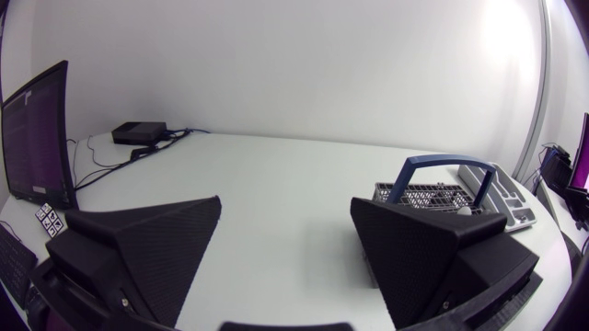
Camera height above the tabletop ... 32cm
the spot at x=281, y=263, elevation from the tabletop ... 0cm
